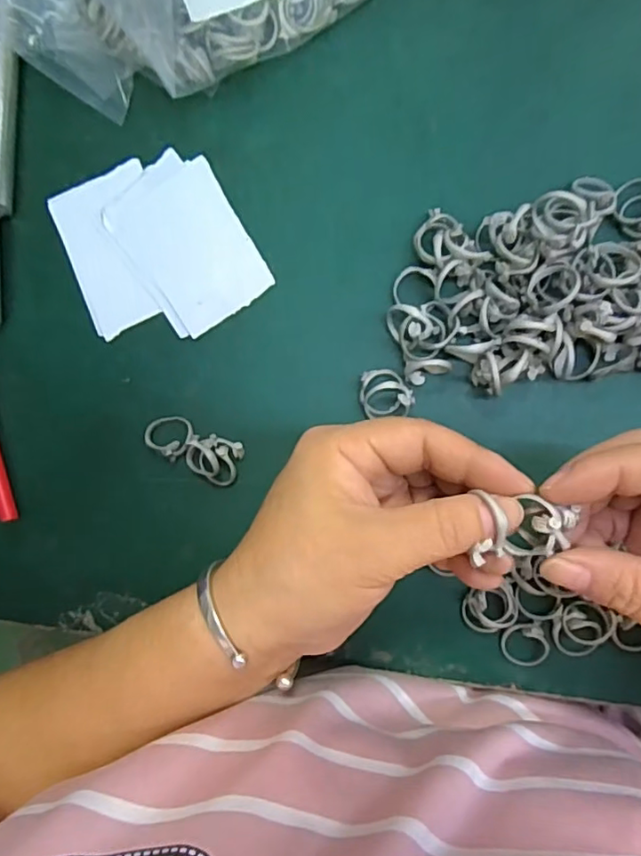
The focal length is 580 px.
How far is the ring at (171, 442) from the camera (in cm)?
30.0
